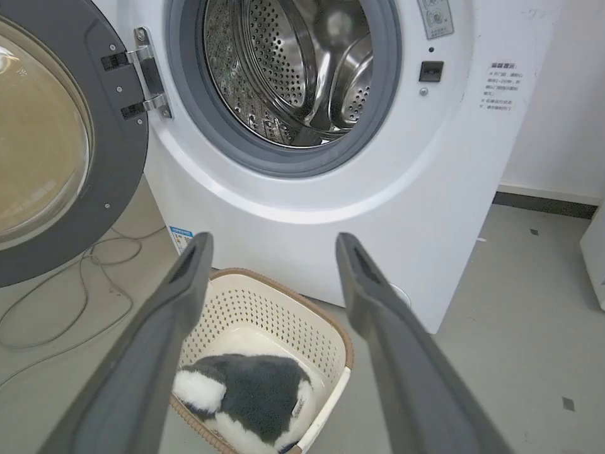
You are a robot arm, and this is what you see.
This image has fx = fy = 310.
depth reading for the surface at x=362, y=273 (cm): 9.5
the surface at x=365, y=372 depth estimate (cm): 59.0
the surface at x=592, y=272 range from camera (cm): 70.8
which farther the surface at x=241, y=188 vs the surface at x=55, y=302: surface at x=55, y=302
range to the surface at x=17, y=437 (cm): 49.0
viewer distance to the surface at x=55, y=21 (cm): 35.3
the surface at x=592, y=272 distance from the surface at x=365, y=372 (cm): 54.2
